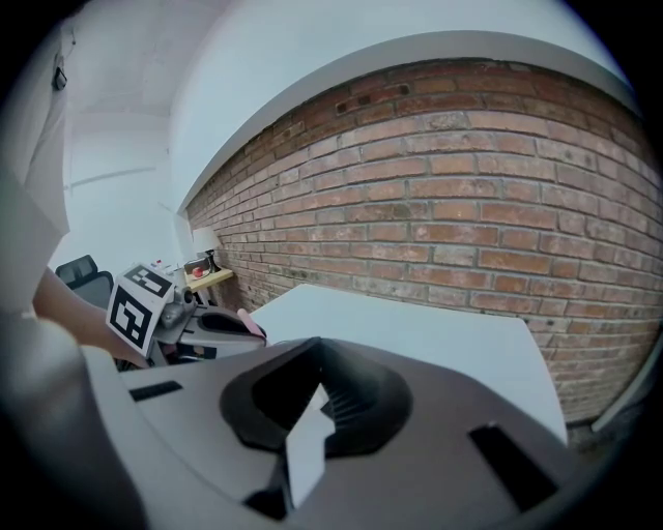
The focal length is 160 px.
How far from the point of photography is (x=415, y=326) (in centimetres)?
34.7

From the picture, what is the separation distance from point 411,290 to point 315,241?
36.6 centimetres

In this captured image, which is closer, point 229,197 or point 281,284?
point 281,284

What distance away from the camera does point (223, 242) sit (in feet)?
3.463

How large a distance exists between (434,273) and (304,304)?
0.412 meters

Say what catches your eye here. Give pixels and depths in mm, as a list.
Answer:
- pink toothbrush (249, 325): 193 mm

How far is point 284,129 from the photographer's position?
48.7 cm

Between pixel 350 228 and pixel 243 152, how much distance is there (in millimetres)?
700

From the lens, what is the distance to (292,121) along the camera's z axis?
457mm

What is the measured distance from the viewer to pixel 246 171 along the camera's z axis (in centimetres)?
67.4

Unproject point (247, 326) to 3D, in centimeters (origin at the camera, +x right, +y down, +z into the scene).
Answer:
(-11.6, 8.8, 19.3)

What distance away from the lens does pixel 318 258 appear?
1.930 ft

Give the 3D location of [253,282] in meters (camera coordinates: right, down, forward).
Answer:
(-0.495, 0.123, 0.941)

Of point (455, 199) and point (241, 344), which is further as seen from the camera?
point (455, 199)

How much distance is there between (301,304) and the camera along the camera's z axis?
1.694ft

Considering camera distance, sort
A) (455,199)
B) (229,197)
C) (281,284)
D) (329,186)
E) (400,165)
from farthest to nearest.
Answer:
(229,197) → (281,284) → (329,186) → (400,165) → (455,199)

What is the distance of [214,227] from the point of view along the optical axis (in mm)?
1081

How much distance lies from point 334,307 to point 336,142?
0.519 metres
